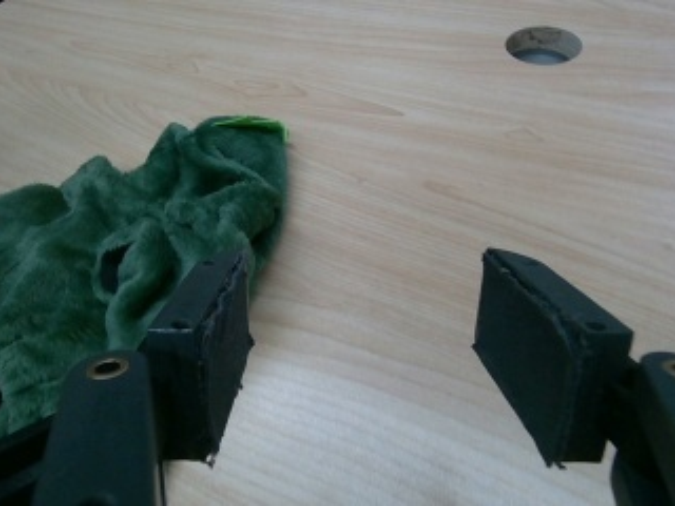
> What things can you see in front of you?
I can see a crumpled green cloth with a bright green edge, a wood-grain tabletop with a hole in it, and my two black gripper fingers.
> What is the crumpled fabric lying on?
The crumpled fabric is lying on a light wood-grain tabletop.
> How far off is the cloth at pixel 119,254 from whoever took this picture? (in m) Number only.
0.207
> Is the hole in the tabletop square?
No, the hole in the tabletop is round.
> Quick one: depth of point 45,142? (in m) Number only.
0.315
